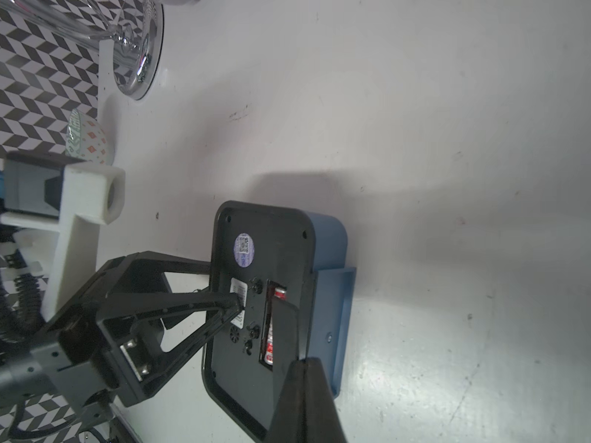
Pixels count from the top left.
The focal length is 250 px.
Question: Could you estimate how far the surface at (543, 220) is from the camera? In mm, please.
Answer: 113 mm

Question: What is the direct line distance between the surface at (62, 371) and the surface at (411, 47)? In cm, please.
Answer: 26.2 cm

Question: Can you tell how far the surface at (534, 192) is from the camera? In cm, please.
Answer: 11.5 cm

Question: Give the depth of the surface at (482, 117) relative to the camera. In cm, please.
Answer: 12.7 cm

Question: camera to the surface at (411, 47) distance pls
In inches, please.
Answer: 5.8 in

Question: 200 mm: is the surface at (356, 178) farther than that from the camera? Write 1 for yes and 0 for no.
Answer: 0

